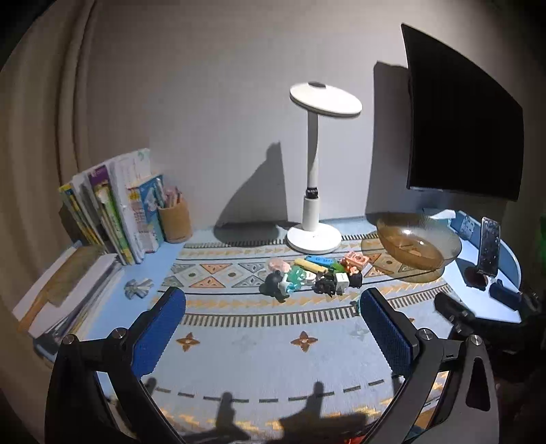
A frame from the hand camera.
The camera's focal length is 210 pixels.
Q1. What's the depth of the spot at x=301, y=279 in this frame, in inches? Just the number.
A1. 17.0

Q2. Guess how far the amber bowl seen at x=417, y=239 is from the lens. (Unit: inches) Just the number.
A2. 21.7

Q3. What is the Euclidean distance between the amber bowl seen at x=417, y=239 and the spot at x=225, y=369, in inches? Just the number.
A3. 25.0

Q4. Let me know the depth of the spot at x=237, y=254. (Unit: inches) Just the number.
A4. 21.8

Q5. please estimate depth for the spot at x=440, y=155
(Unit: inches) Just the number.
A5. 18.3

